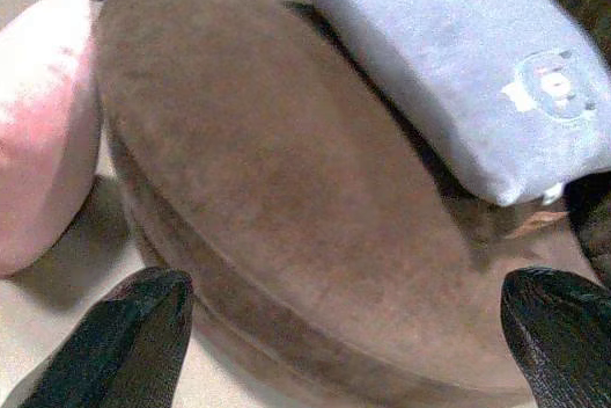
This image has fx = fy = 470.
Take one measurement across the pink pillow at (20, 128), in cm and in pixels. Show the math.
Physical size ≈ 33.7 cm
Edge pixels: (20, 14), (20, 270)
Apparent size = 270 - 14 = 256 px
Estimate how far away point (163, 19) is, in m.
0.548
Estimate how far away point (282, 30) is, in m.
0.560
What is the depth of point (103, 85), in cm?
50.5
